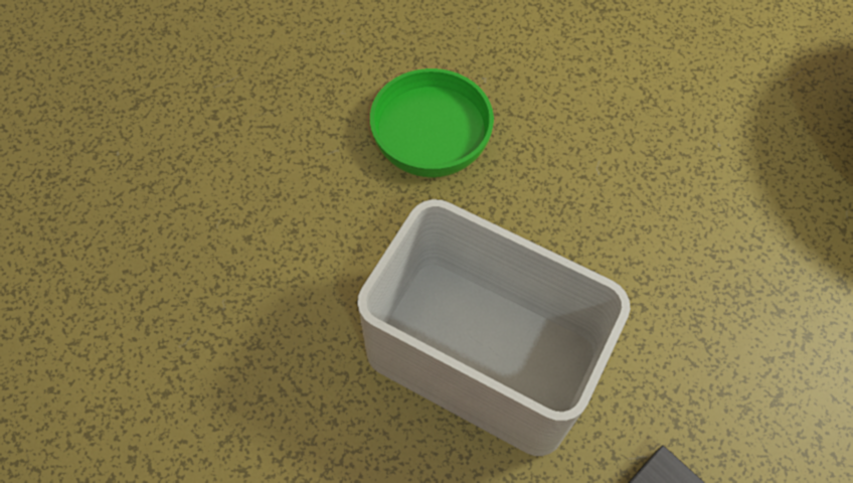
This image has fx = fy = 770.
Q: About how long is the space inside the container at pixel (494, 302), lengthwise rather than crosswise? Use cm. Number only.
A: 7.6
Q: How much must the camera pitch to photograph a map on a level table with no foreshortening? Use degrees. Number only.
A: 28
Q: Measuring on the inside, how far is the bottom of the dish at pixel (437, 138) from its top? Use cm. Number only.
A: 0.9
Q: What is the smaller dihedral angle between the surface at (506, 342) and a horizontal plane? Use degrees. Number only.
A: 0
